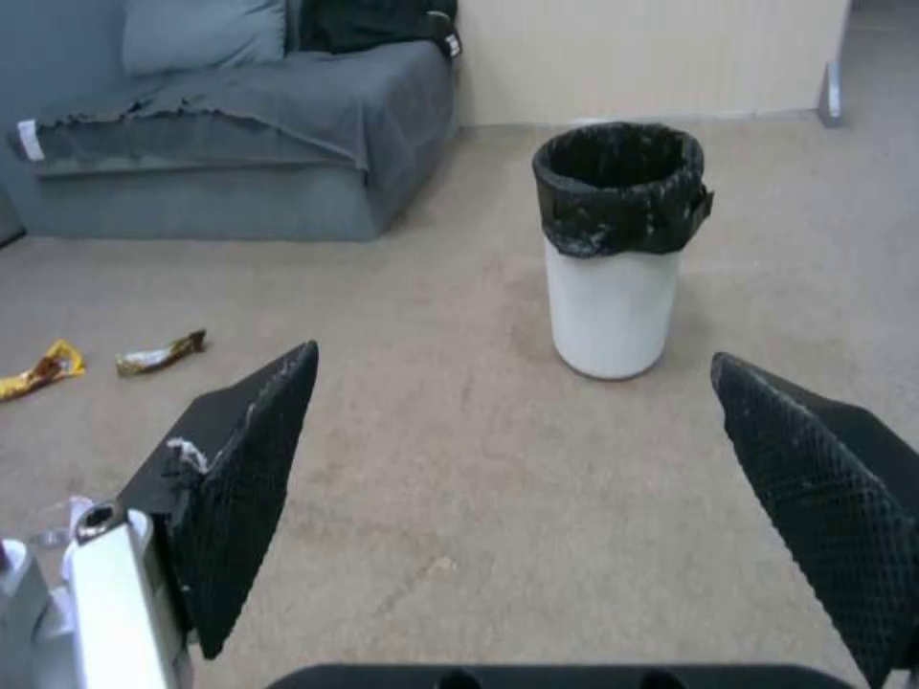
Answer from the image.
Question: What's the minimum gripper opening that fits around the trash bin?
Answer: 20.6 cm

